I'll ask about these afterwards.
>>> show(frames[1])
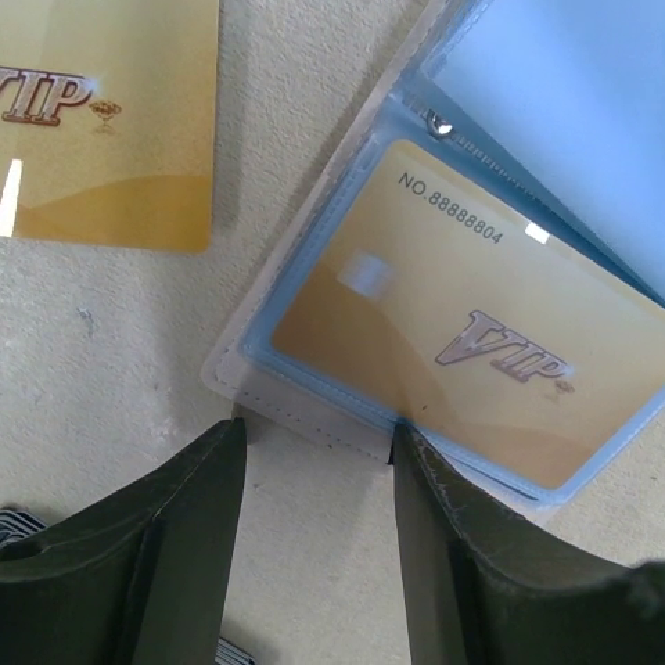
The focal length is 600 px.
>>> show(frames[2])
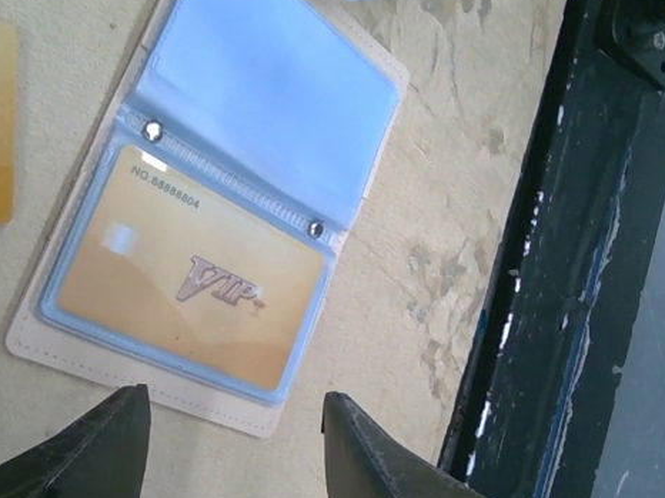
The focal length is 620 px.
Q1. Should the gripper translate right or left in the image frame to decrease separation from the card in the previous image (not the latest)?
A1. right

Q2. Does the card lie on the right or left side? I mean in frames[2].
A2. left

